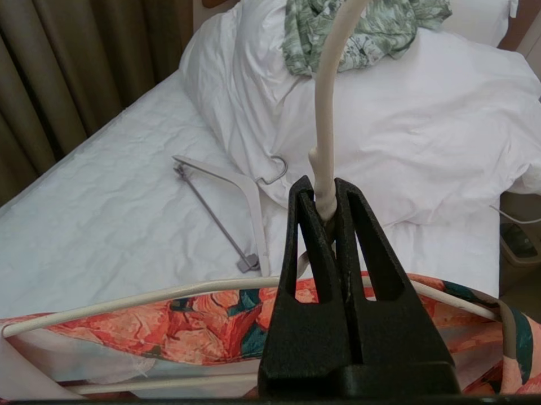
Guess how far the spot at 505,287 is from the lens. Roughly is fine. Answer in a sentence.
The depth is 1412 millimetres.
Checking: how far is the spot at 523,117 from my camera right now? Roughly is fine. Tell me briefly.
Depth: 928 millimetres.
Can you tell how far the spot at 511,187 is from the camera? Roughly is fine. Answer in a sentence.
I'd estimate 961 millimetres.
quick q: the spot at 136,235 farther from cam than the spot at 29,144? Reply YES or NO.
NO
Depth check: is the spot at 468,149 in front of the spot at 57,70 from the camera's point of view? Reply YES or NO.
YES
